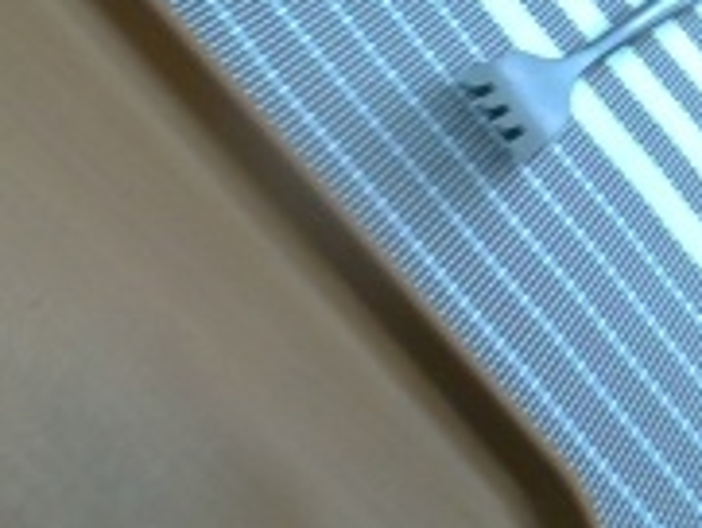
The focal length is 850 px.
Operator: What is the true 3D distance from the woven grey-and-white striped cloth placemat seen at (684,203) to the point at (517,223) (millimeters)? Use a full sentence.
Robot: A string stretched from the woven grey-and-white striped cloth placemat seen at (684,203) to the point at (517,223) would measure 54 millimeters.
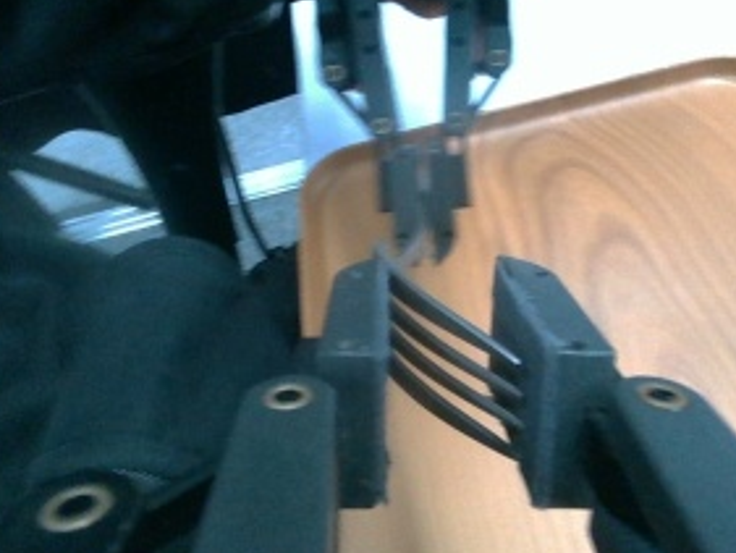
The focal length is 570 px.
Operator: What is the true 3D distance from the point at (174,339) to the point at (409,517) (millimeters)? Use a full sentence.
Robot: A string stretched from the point at (174,339) to the point at (409,517) would measure 132 millimeters.
